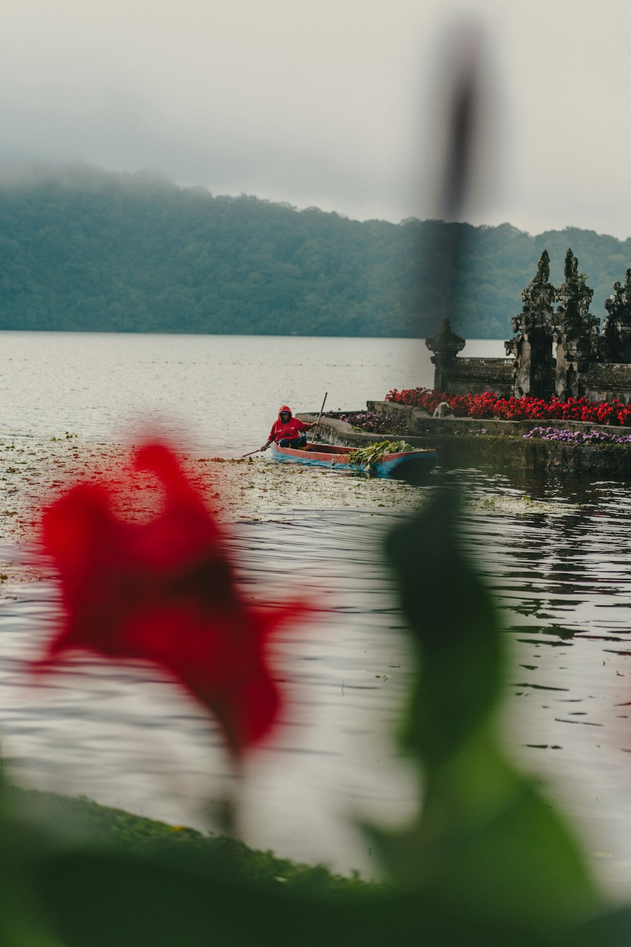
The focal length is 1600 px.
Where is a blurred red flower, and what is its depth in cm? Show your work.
Location: (163, 596)
Edge pixels: (69, 492), (274, 721)
Apparent size = sqrt((274 - 69)^2 + (721 - 492)^2) = 307 px
True size ≈ 8.9 cm
Distance from the camera = focal length * true size / apparent size = 1600 * 8.9 / 307 = 46.4 cm
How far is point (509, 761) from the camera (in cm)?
45.8
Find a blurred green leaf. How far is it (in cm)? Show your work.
Location: (468, 757)
Edge pixels: (419, 514), (510, 927)
Apparent size = sqrt((510 - 419)^2 + (927 - 514)^2) = 423 px
True size ≈ 12.1 cm
Distance from the camera = focal length * true size / apparent size = 1600 * 12.1 / 423 = 45.8 cm
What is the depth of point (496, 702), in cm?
45.8
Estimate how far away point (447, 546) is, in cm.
46.0
